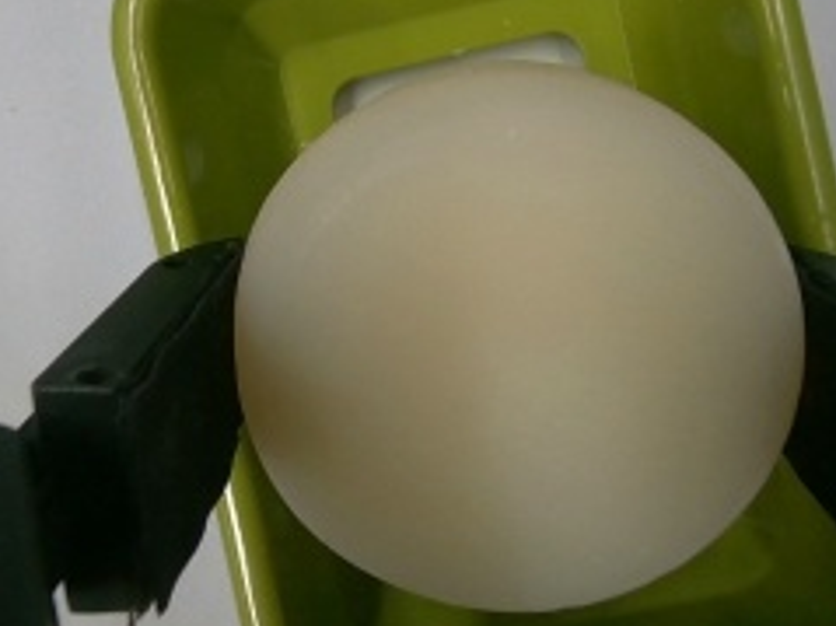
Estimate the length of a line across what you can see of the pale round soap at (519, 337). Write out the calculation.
Physical size: about 6.0 cm
Edges: (236, 337), (802, 337)
Size in pixels = 802 - 236 = 566 px
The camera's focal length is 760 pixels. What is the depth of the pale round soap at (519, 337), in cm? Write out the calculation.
Distance = focal length * physical size / size in pixels = 760 * 6.0 / 566 = 8.1 cm
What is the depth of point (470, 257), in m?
0.075
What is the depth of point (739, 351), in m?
0.077
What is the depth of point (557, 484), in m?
0.076
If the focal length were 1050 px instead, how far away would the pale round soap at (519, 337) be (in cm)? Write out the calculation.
Distance = focal length * physical size / size in pixels = 1050 * 6.0 / 566 = 11.1 cm
